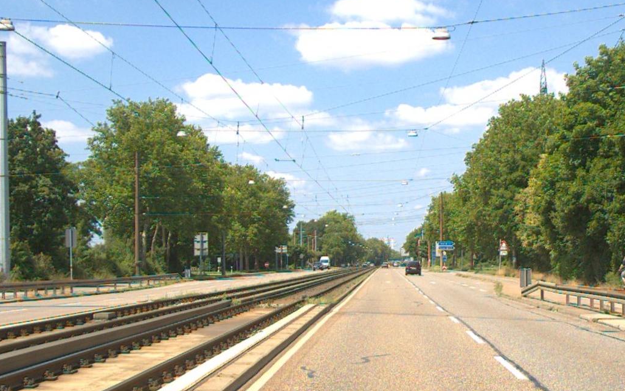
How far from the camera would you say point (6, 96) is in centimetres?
5447

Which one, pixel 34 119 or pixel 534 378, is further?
pixel 34 119

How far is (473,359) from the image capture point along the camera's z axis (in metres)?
14.3

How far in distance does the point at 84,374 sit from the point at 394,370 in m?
4.01

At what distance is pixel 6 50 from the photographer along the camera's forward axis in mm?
54790

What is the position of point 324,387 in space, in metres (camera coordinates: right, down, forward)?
(0.14, 2.08, 11.13)

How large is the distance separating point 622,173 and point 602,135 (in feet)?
26.2

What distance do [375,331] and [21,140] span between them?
160ft

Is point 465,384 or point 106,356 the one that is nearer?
point 465,384

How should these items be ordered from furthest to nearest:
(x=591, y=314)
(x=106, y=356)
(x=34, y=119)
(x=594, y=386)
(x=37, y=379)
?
(x=34, y=119)
(x=591, y=314)
(x=106, y=356)
(x=37, y=379)
(x=594, y=386)

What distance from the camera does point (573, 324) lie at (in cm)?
2222

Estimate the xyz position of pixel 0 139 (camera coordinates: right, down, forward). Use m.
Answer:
(-19.72, -3.32, 64.77)

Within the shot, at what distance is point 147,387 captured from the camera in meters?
11.1

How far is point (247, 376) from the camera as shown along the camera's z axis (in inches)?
467

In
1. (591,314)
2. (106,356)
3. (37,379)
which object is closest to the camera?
(37,379)

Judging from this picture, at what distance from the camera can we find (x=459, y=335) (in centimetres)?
1876

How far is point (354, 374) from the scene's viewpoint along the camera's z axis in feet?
40.9

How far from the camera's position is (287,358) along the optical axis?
14486 millimetres

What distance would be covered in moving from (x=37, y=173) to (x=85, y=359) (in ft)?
175

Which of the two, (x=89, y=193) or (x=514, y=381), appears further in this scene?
(x=89, y=193)

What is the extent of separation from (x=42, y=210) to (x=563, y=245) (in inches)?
1304

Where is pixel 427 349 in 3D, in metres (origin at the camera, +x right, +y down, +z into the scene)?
(1.88, 2.40, 15.83)

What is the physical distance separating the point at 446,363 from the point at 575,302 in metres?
18.8
